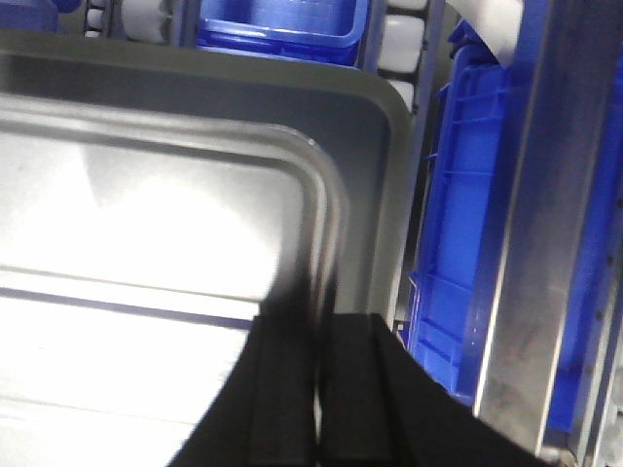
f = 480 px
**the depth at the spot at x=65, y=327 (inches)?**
Roughly 6.9 inches from the viewpoint.

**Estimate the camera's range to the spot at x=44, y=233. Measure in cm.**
I'd estimate 16.4 centimeters.

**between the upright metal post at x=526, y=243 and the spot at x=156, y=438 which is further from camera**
Looks like the upright metal post at x=526, y=243.

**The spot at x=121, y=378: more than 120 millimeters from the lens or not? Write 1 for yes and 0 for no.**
1

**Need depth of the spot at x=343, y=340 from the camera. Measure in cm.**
Estimated at 10.2 centimeters.

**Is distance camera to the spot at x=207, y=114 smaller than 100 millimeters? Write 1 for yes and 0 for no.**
0

